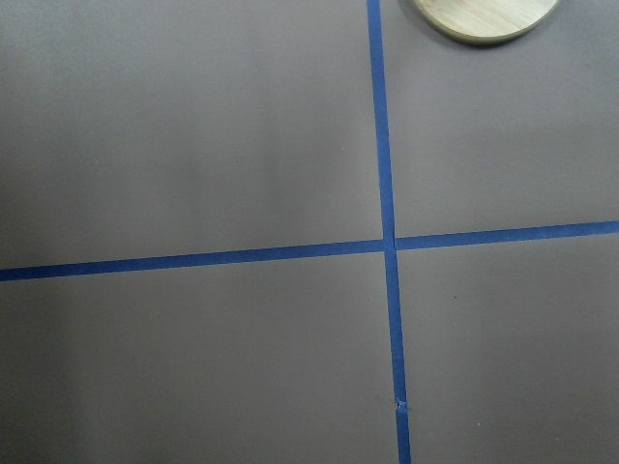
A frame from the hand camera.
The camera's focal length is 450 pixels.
| the spot at (9, 249) distance to camera | 0.376 m |
| camera depth of the spot at (129, 318) | 0.376 m |
| dist the spot at (366, 364) to the spot at (129, 318) | 0.200 m |
| the spot at (230, 272) observed depth | 0.368 m |
| range to the spot at (44, 209) | 0.372 m |
| the spot at (366, 364) camera range | 0.368 m |
| depth to the spot at (217, 132) | 0.359 m |
